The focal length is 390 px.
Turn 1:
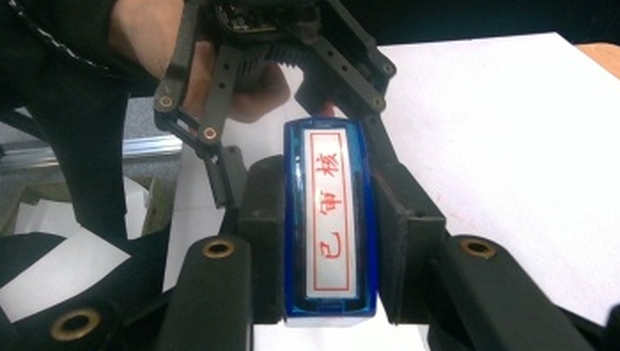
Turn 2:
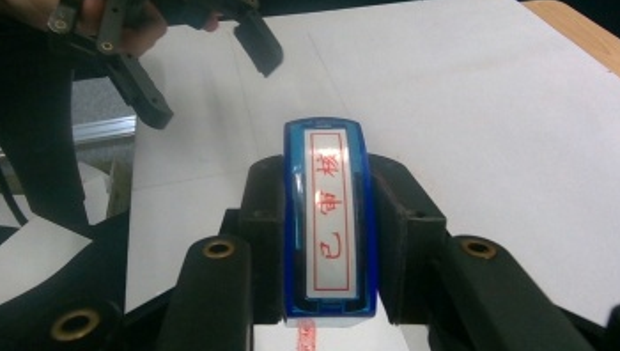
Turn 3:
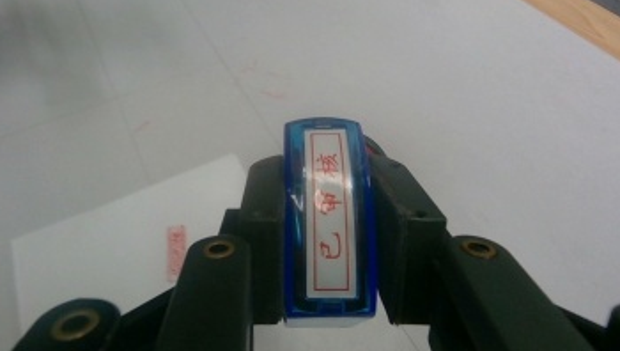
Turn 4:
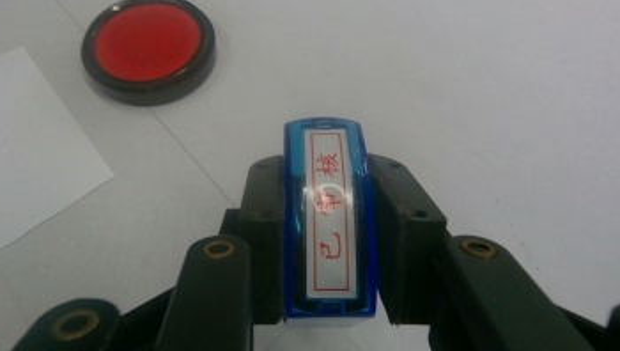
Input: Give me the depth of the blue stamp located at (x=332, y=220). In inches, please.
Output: 3 in.
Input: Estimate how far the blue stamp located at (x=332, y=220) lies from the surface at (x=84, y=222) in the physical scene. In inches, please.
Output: 5 in.
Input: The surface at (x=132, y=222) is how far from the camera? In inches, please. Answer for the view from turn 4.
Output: 7 in.
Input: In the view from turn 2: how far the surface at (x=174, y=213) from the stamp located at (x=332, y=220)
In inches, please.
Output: 9 in.
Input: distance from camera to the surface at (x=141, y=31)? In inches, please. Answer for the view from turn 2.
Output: 9 in.
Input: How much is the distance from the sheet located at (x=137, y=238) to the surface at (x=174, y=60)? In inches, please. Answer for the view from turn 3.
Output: 6 in.
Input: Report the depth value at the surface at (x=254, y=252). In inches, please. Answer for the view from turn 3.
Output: 3 in.
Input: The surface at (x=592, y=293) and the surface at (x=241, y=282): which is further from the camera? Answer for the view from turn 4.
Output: The surface at (x=592, y=293).
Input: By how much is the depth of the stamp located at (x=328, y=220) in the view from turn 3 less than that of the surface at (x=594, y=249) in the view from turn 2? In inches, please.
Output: 8 in.
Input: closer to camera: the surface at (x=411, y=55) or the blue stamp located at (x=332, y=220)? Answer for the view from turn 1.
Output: The blue stamp located at (x=332, y=220).
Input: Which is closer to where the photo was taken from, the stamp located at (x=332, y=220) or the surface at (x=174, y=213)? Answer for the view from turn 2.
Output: The stamp located at (x=332, y=220).
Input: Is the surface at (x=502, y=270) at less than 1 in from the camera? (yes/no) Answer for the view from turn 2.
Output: No.
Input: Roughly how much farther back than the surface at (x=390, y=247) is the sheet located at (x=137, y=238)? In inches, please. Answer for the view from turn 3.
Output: 6 in.
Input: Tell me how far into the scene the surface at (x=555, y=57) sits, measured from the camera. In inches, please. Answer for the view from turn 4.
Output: 9 in.
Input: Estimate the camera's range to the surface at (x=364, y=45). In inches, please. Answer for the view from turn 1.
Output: 8 in.
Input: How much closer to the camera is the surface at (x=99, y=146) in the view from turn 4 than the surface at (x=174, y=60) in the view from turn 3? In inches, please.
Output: 6 in.
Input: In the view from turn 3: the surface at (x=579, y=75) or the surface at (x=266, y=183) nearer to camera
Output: The surface at (x=266, y=183).
